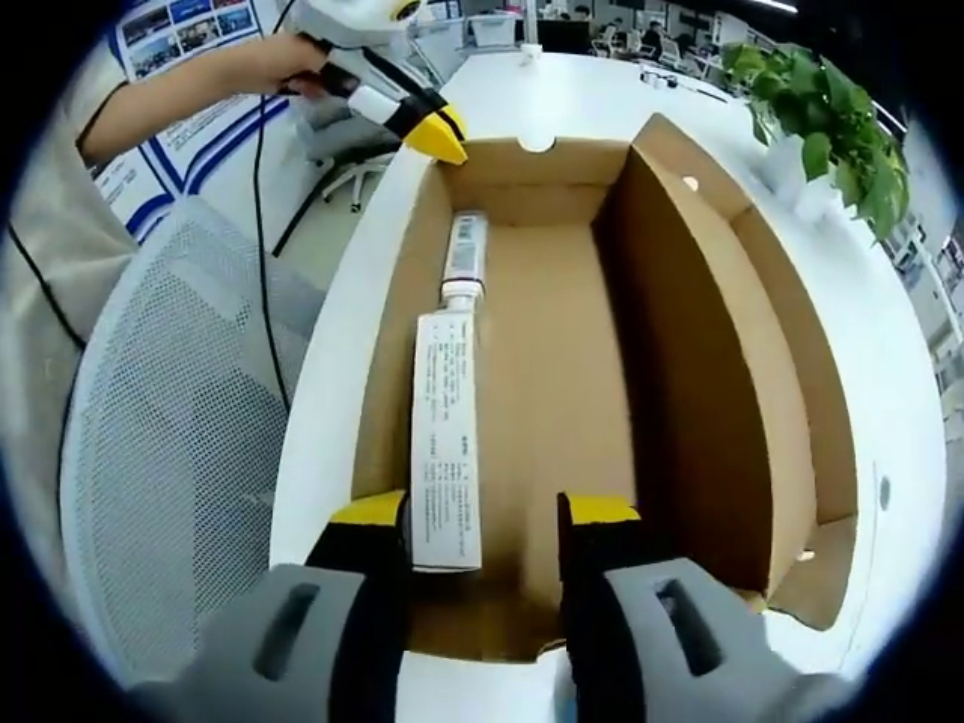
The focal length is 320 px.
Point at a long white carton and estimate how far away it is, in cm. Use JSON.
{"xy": [446, 530], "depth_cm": 10.5}
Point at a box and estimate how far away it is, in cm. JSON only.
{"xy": [657, 369], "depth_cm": 17.6}
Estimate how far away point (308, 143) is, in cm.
125.0
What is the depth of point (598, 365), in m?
0.199
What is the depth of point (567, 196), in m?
0.235
